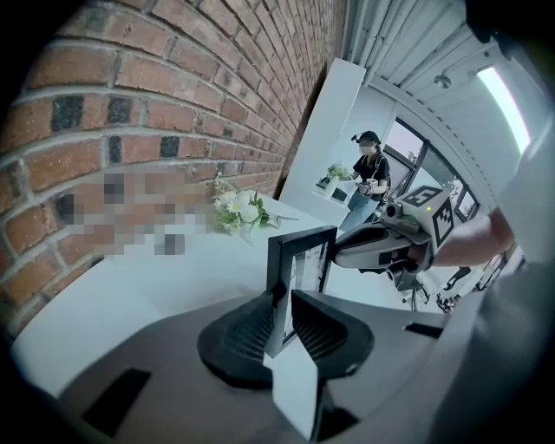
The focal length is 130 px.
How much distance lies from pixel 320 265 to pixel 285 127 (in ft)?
2.724

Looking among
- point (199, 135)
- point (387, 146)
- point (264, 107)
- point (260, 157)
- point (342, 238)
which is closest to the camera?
point (342, 238)

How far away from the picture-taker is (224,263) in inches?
9.21

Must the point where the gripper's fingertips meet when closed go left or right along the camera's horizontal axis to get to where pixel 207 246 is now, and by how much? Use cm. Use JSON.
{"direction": "left", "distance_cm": 15.8}

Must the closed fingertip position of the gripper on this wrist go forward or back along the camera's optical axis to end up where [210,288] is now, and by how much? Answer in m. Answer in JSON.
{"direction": "forward", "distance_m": 0.073}

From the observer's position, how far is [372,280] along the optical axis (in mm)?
340

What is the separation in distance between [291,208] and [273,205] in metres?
0.093

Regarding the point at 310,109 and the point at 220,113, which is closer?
the point at 220,113

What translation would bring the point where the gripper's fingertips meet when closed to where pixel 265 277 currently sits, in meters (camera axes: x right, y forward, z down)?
(-0.035, 0.132, 0.049)

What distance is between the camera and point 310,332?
0.078m

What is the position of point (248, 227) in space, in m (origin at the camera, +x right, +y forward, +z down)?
(-0.087, 0.356, 0.010)

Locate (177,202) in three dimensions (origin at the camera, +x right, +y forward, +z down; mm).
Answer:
(-244, 264, -52)

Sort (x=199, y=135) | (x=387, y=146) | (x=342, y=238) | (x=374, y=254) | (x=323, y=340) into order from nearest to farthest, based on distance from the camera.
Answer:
1. (x=323, y=340)
2. (x=374, y=254)
3. (x=342, y=238)
4. (x=199, y=135)
5. (x=387, y=146)

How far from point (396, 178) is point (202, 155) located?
310.0 centimetres

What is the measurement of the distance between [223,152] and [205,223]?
214 millimetres

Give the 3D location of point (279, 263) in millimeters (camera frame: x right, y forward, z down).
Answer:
(0, 100, 31)

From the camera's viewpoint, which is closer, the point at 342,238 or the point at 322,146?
the point at 342,238

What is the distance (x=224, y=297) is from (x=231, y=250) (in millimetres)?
109

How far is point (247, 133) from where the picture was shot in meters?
0.400

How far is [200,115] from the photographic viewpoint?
0.208m

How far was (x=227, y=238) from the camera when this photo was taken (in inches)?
11.53

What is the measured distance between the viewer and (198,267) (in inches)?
8.03

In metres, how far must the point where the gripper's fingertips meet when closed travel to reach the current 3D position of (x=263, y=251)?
0.197

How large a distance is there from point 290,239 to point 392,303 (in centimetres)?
42.2

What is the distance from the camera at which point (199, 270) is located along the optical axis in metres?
0.201

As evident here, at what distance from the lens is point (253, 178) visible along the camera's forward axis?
62.5cm

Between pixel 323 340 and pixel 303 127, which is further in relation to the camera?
pixel 303 127
